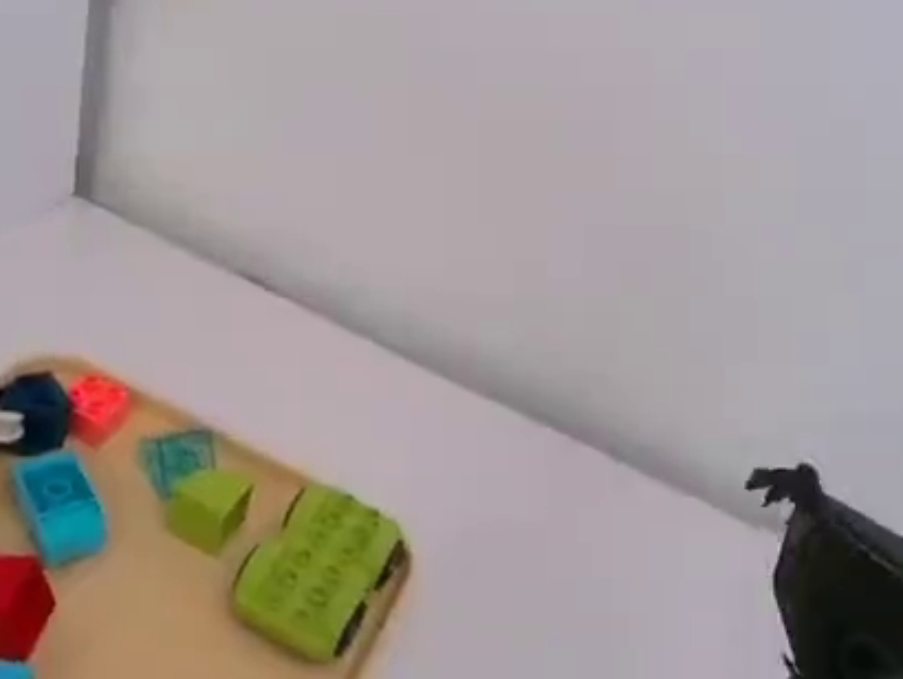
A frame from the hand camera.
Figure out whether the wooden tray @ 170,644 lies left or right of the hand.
Left
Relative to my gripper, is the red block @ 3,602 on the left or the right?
Left
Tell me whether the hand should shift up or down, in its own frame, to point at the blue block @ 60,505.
Down
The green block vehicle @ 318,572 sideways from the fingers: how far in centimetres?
1.9 centimetres to the left
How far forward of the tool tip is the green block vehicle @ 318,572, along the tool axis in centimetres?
Approx. 23.8 centimetres
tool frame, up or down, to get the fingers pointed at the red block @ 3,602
Down
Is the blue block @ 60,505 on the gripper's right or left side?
Left
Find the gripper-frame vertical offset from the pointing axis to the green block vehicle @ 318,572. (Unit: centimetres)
26.5 centimetres down
